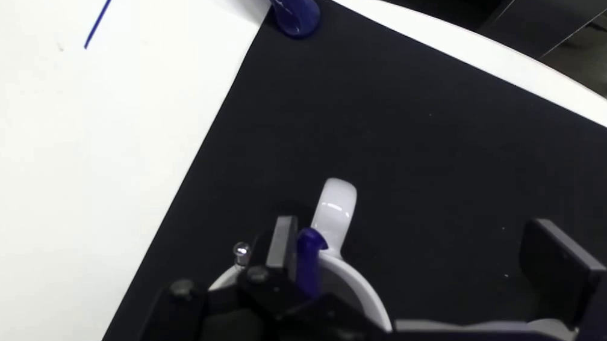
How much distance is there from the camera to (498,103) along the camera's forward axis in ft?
0.931

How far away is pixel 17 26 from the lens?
0.981 ft

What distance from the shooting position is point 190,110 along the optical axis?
0.944 feet

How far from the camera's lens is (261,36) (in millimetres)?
293

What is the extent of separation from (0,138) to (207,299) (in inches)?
10.17

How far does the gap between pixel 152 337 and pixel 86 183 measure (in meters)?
0.224

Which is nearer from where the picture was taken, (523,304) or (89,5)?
(523,304)

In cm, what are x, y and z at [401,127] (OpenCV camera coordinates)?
(6.8, -3.0, 28.3)

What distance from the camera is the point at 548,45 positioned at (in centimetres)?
50.6

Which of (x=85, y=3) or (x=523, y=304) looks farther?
(x=85, y=3)

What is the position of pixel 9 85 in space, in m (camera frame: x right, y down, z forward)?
(-0.199, -0.057, 0.294)

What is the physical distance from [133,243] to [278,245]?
0.178 meters

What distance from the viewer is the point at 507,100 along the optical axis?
284mm

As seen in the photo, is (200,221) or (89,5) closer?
(200,221)

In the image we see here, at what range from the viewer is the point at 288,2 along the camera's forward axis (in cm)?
27.4

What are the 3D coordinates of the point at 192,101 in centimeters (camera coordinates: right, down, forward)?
(-7.5, -4.7, 28.9)

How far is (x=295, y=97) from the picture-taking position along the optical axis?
0.941ft

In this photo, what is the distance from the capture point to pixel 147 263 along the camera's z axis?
27.5 cm

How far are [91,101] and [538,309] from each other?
0.333 meters

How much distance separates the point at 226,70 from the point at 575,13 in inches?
15.55

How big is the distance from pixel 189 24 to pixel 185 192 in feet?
0.387
